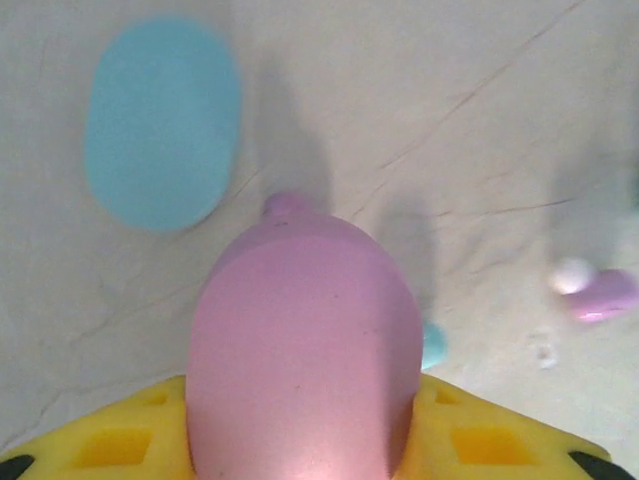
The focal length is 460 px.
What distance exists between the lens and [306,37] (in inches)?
5.86

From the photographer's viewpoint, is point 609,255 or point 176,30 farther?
point 609,255

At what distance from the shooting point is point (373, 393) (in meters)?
0.078

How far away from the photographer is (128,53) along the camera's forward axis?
0.119m

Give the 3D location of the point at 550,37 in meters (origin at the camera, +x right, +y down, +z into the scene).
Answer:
(0.079, -0.070, 0.158)

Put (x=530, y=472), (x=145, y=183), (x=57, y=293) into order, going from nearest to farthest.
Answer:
1. (x=530, y=472)
2. (x=145, y=183)
3. (x=57, y=293)

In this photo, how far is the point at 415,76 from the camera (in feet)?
0.503

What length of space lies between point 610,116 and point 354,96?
0.296 ft

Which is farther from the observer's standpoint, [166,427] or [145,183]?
[145,183]

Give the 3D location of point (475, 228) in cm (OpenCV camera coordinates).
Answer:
(5.3, -0.4, 15.7)

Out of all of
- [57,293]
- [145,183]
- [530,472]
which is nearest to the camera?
[530,472]

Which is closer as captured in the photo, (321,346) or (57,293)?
(321,346)

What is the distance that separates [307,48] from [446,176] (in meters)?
0.063

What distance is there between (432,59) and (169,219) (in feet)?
0.333

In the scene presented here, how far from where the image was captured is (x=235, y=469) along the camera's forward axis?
7.8 centimetres

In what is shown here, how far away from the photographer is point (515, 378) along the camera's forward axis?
16.0cm

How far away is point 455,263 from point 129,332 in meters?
0.111

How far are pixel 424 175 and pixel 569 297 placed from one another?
0.212 ft

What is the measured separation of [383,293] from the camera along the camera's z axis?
7.8 cm

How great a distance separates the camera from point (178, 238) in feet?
0.479

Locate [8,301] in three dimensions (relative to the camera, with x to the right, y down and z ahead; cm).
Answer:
(-10.1, 2.0, 14.1)

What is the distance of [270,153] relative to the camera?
14.9cm
